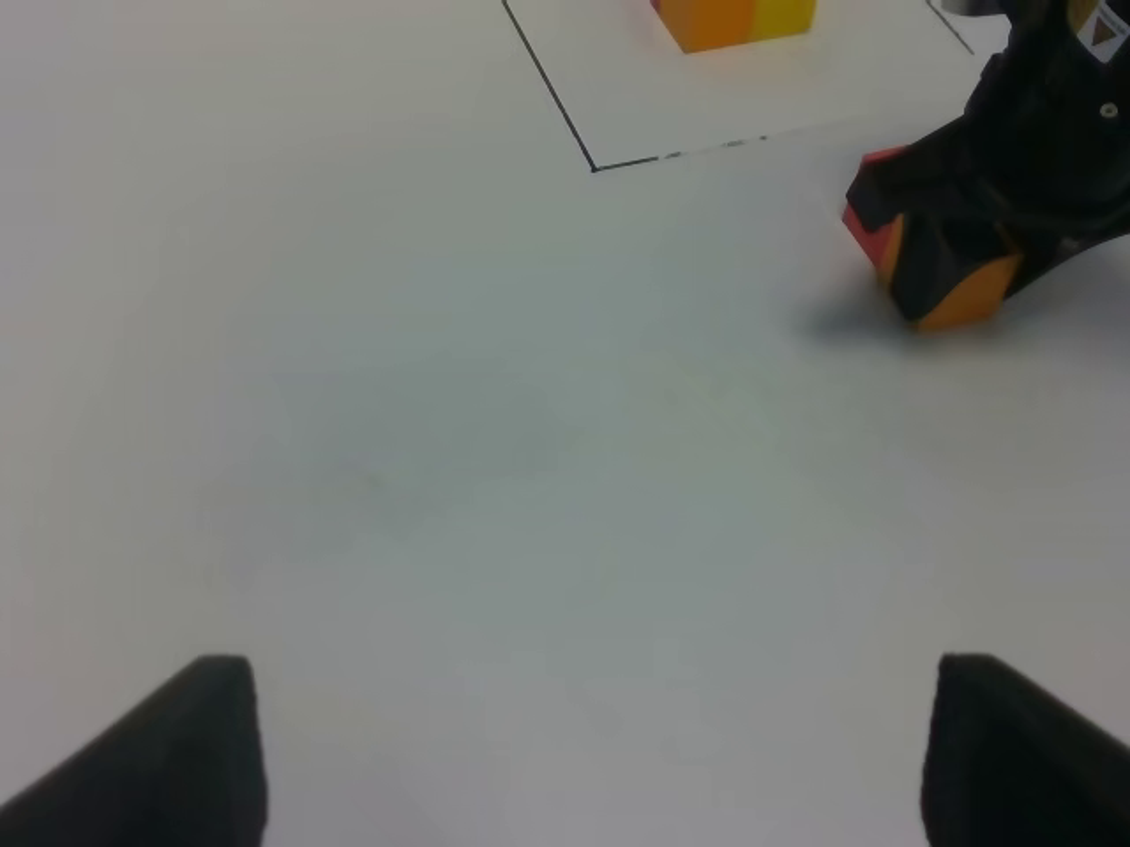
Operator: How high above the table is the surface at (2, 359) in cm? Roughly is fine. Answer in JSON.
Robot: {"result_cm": 0}
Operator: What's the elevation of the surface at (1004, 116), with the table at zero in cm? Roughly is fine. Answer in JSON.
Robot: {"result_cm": 12}
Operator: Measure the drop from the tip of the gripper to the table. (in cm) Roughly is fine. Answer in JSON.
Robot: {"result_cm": 23}
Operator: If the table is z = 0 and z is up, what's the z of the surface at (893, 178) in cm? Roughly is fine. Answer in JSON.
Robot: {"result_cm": 8}
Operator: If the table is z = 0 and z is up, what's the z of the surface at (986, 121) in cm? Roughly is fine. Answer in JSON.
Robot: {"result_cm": 11}
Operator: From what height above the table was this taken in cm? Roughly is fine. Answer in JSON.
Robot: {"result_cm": 35}
